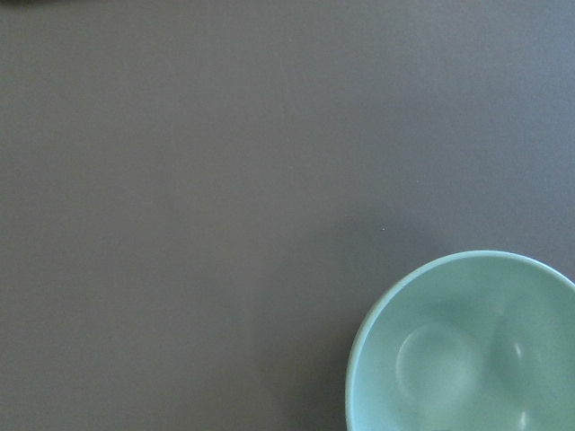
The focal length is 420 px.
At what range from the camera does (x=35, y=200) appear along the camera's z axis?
0.223 metres

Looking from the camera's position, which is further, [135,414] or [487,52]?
[487,52]

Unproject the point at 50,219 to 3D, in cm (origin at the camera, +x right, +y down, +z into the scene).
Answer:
(-12.6, 0.1, 22.2)

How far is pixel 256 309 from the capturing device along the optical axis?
0.226 meters

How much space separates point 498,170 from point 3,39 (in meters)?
0.290

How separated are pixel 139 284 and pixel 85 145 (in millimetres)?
81

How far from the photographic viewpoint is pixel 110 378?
21.6 cm

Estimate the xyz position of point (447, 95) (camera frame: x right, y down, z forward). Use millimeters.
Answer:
(94, -72, 245)

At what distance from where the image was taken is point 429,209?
0.238 m

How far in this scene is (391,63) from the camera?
0.245 m

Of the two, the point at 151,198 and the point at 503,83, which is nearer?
the point at 151,198

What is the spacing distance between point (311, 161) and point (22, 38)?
6.90 inches

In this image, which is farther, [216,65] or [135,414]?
[216,65]

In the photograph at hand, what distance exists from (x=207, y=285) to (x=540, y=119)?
217 millimetres

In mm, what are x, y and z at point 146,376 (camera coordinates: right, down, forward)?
(-73, 83, 218)

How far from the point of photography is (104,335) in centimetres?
21.8

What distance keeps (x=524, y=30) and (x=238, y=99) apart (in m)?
0.178

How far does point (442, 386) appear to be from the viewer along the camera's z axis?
0.221 meters

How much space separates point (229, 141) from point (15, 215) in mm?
120

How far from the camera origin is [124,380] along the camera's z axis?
0.711 feet

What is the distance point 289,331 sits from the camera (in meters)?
0.226
